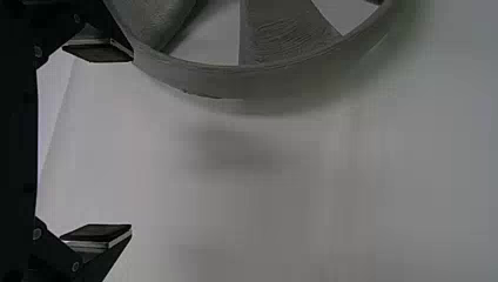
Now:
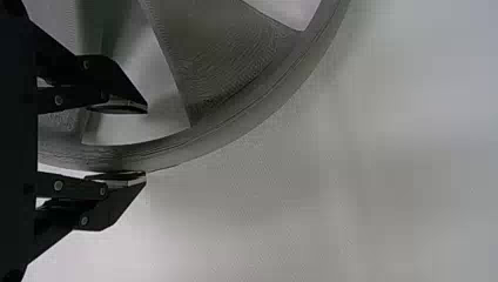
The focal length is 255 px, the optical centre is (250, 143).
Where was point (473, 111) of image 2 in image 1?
[469, 149]
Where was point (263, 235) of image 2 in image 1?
[258, 183]
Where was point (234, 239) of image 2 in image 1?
[233, 177]
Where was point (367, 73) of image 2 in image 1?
[388, 89]
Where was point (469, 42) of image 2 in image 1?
[482, 94]
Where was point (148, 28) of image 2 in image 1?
[234, 1]
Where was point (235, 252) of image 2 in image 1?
[230, 188]
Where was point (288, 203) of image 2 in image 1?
[288, 165]
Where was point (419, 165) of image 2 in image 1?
[409, 175]
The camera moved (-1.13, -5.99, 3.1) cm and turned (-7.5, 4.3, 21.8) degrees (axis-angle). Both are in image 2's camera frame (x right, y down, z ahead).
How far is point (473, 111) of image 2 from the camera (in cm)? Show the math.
Match in image 1: (469, 149)
Lens distortion: small
Corrected for the turn = (469, 149) rotated by (7.5, -4.3, -21.8) degrees = (424, 41)
Shift in y = 41 − 111 = -70 px
Pixels from centre = 41 − 143 = -102 px
Depth = (focal length × move down − pixels from centre × move ahead) / shift = (255 × (-5.99) − (-102) × 3.1) / (-70) = (-1527.45 − (-316.2)) / (-70) = -1211.25 / (-70) = 17.3 cm
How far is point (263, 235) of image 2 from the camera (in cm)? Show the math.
Match in image 1: (258, 183)
Lens distortion: small
Corrected for the turn = (258, 183) rotated by (7.5, -4.3, -21.8) degrees = (247, 148)
Shift in y = 148 − 235 = -87 px
Pixels from centre = 148 − 143 = 5 px
Depth = (focal length × move down − pixels from centre × move ahead) / shift = (255 × (-5.99) − 5 × 3.1) / (-87) = (-1527.45 − 15.5) / (-87) = -1542.95 / (-87) = 17.7 cm
